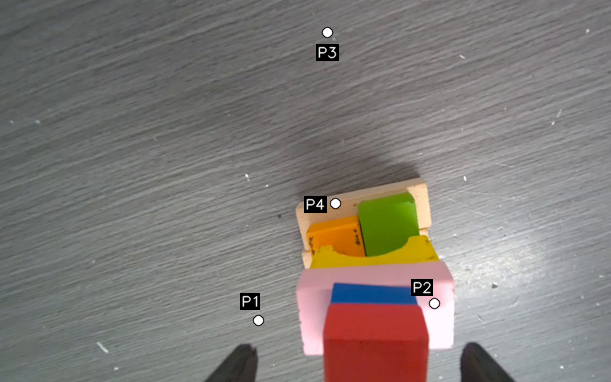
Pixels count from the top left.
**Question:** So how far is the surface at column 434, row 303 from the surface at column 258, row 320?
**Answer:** A straight line from the surface at column 434, row 303 to the surface at column 258, row 320 would be 135 mm long.

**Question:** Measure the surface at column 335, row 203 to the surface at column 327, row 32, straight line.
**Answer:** Straight-line distance, the surface at column 335, row 203 to the surface at column 327, row 32: 84 mm.

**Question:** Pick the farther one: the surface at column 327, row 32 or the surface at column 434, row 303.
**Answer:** Of the surface at column 327, row 32 and the surface at column 434, row 303, the more remote from the camera is the surface at column 327, row 32.

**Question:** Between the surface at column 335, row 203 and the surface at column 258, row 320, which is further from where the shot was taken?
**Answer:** Depth comparison of the surface at column 258, row 320 and the surface at column 335, row 203: the farther is the surface at column 258, row 320.

